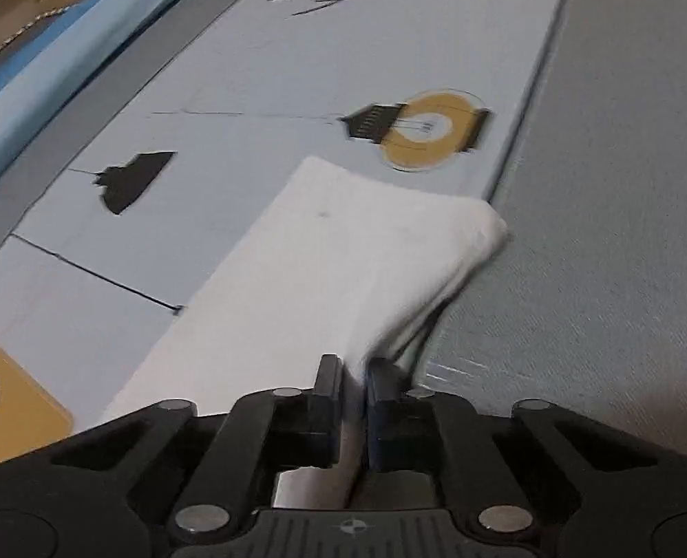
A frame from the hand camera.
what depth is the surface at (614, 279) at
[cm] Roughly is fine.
18
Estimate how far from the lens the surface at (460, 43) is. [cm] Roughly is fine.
30
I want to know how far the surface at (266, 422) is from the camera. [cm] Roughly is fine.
9
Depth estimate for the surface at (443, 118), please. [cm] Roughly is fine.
26
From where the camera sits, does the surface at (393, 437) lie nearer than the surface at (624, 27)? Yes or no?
Yes
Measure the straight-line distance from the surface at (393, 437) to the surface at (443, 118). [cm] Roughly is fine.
20
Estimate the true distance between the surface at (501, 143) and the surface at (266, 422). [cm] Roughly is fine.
19
